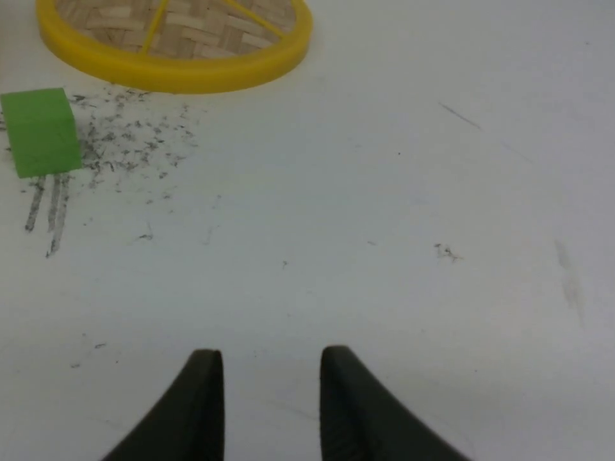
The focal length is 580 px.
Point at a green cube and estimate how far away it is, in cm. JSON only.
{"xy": [40, 132], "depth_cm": 29.9}
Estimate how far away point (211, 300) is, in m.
0.259
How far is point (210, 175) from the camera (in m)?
0.324
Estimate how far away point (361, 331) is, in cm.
25.3
